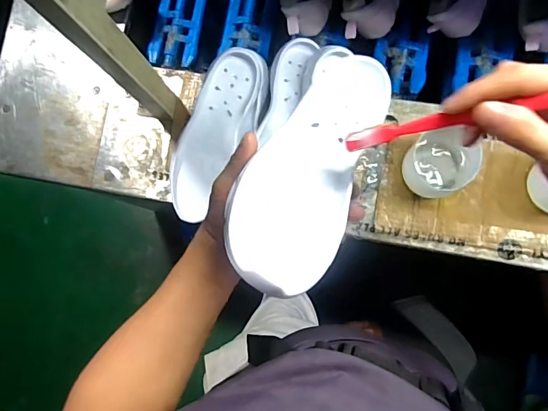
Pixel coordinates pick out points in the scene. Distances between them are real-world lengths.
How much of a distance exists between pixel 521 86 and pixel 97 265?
4.542 ft

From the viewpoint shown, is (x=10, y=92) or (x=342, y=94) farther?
(x=10, y=92)

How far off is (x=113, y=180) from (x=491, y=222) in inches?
24.75

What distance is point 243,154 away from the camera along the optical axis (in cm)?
37.2

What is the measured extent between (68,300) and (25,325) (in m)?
0.176

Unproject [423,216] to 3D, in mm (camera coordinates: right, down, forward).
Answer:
(233, 19, 650)

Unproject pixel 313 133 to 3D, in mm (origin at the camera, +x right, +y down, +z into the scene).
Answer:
(39, -70, 405)

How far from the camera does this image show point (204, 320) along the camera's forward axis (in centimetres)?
40.5

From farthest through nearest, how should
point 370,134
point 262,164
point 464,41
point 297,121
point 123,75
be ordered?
1. point 464,41
2. point 123,75
3. point 297,121
4. point 262,164
5. point 370,134

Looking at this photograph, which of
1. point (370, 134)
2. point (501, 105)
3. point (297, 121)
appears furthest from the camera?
point (297, 121)

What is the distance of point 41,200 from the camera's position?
143.7 cm

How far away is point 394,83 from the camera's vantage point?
2.372 feet

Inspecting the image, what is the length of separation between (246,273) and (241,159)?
0.121 metres

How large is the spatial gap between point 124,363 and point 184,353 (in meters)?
0.055

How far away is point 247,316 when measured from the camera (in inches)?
30.69

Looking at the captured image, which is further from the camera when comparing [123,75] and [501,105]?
[123,75]

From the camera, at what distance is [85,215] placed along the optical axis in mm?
1394

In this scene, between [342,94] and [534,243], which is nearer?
[342,94]

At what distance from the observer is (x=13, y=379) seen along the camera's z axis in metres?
1.408

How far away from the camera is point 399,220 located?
2.145ft

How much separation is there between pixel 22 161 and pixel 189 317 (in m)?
0.550

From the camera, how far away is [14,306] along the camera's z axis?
1.417 meters

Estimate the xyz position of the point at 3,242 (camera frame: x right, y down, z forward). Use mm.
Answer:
(-956, 133, 1456)
